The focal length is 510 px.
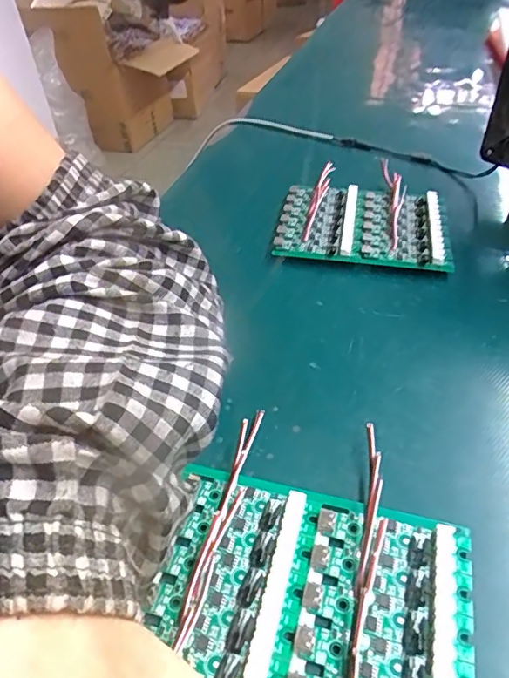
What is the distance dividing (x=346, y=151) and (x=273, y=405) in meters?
0.333

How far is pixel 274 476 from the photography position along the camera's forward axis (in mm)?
246

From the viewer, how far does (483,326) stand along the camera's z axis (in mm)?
313

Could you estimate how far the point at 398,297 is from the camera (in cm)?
33.7

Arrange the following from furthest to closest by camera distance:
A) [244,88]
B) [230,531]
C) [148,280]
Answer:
1. [244,88]
2. [148,280]
3. [230,531]

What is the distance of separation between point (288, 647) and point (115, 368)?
0.122 metres

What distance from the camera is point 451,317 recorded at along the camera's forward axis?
12.64 inches

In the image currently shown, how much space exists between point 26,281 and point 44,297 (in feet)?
0.052

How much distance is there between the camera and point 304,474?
0.812ft

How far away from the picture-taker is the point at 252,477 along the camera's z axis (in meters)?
0.242

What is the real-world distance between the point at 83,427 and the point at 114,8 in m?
2.262

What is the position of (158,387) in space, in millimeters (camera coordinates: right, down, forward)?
(-35, 18, 189)

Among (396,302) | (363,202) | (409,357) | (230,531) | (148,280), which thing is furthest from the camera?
(363,202)

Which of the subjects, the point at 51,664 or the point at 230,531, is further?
the point at 230,531

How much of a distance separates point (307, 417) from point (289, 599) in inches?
3.66

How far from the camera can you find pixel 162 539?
0.176 m

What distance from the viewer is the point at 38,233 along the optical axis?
0.246 meters

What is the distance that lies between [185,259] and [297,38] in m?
2.617

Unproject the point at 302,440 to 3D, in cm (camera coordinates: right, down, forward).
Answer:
(2.5, 5.2, 26.2)

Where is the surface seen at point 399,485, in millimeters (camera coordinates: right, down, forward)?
(69, 70, 244)

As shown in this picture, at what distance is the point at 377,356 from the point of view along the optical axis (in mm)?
304

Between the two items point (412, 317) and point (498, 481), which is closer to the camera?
point (498, 481)

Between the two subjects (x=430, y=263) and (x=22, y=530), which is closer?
(x=22, y=530)
